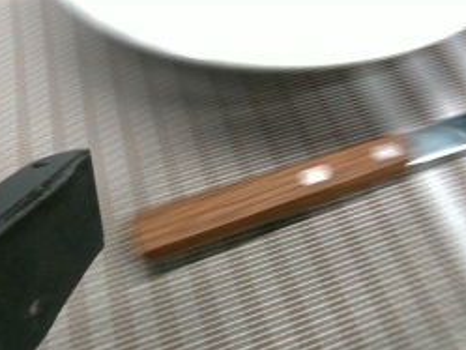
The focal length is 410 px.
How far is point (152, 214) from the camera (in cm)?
12.8
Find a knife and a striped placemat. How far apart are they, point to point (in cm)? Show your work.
Knife: at (195, 221), depth ≈ 12.7 cm
Striped placemat: at (360, 300), depth ≈ 12.7 cm
Offset across the image ≈ 5.7 cm
Depth offset = 12.7 − 12.7 = 0.0 cm
Total distance = √(offset across the image² + depth offset²) = √(5.7² + 0.0²) = 5.7 cm
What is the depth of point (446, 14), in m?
0.143
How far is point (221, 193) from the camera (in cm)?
13.2
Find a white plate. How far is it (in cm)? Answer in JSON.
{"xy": [277, 6], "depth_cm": 18.7}
